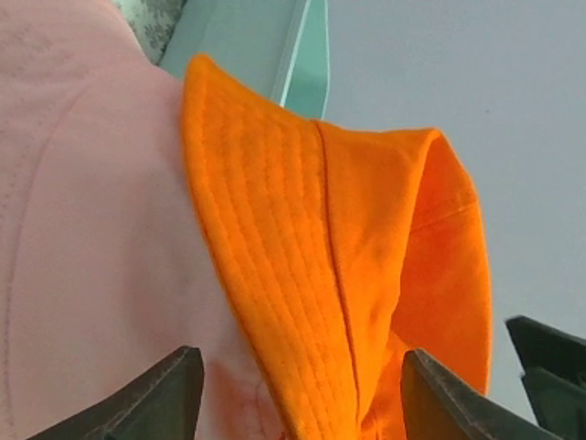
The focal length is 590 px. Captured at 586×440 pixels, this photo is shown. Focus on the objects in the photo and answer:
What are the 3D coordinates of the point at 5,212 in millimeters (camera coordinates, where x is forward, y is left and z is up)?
(168, 81, 2)

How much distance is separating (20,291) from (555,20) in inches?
35.24

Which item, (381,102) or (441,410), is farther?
(381,102)

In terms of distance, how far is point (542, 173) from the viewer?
879mm

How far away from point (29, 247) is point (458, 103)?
0.822m

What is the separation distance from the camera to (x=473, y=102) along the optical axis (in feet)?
2.941

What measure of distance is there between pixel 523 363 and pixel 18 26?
0.355 meters

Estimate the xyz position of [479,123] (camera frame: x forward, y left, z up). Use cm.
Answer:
(89.6, -28.3, 14.5)

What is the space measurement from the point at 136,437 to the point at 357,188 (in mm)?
130

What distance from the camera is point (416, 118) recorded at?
91.5 centimetres

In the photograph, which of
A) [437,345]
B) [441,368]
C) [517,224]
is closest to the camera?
[441,368]

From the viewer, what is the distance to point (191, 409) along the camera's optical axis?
0.133 metres

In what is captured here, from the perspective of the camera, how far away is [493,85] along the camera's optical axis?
0.890 metres

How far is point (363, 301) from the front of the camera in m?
0.191

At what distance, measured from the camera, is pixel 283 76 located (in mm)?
556

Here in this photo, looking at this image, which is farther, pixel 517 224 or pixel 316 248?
pixel 517 224

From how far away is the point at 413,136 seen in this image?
22.8 centimetres

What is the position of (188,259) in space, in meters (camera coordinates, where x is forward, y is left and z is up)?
(0.176, 0.031, -0.012)

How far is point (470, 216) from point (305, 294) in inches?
3.68

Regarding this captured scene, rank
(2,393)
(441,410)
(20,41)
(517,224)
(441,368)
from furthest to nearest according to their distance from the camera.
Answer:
1. (517,224)
2. (20,41)
3. (2,393)
4. (441,368)
5. (441,410)

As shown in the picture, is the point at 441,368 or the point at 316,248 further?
the point at 316,248

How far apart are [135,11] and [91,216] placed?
0.447m

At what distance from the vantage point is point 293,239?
182 mm
